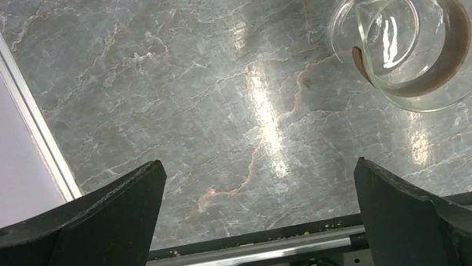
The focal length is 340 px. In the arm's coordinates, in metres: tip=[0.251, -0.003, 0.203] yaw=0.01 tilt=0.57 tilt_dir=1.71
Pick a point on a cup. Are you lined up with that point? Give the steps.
Cup: at (414, 45)
Where the gripper would land: (276, 82)
Error right in the image ≈ 0.128 m
Error up in the image ≈ 0.038 m
Image right, in the arm's axes = (cos(yaw), sin(yaw)) = (cos(0.01), sin(0.01)) = (1.000, 0.010)
Image up, in the arm's axes = (-sin(yaw), cos(yaw)) = (-0.010, 1.000)
Move = error right · image right + error up · image up = 0.128 · (1.000, 0.010) + 0.038 · (-0.010, 1.000) = (0.128, 0.039) m
Target = tip + move = (0.251, -0.003) + (0.128, 0.039) = (0.379, 0.036) m
Distance to move = √(0.128² + 0.039²) = 0.134 m
Lined up (within 0.02 m)? 0.134 ≥ 0.02, so no
